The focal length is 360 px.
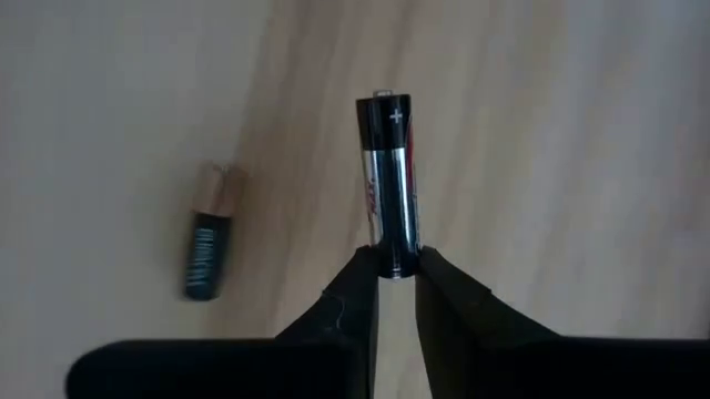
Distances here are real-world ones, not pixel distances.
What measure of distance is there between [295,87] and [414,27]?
1.96 inches

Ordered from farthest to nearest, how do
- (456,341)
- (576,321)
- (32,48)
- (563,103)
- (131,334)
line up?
(576,321), (563,103), (131,334), (32,48), (456,341)

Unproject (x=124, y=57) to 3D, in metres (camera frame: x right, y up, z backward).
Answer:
(-0.076, 0.047, -0.115)

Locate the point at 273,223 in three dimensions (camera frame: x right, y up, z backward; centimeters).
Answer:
(-3.2, -0.8, -13.5)

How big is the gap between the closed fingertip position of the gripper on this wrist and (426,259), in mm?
18

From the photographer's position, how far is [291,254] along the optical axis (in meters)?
0.138

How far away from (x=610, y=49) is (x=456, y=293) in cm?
14.4

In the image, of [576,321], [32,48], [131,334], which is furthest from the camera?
[576,321]

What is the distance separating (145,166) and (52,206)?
0.032m

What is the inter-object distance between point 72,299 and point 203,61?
9.5 centimetres

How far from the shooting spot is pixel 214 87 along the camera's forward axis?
123 mm

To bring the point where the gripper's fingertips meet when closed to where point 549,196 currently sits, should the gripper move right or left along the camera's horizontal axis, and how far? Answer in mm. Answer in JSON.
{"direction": "right", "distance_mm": 74}

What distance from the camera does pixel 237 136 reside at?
0.417 ft

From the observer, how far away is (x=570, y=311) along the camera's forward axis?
17.2 cm

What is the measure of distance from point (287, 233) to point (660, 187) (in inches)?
6.92

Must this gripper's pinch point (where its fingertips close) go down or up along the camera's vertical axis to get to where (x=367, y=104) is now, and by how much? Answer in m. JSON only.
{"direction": "up", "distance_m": 0.042}

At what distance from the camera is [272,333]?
142 mm

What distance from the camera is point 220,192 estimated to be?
126mm

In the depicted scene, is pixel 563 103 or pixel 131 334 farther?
pixel 563 103

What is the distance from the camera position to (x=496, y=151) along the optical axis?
0.149 m

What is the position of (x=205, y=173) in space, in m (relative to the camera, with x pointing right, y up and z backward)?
(-0.054, 0.010, -0.126)

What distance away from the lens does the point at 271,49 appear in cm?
12.4

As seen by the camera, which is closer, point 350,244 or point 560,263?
point 350,244

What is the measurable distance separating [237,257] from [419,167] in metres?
0.078

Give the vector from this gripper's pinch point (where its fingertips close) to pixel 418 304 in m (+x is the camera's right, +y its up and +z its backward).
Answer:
(0.005, -0.007, 0.018)

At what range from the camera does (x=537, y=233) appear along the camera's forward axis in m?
0.160
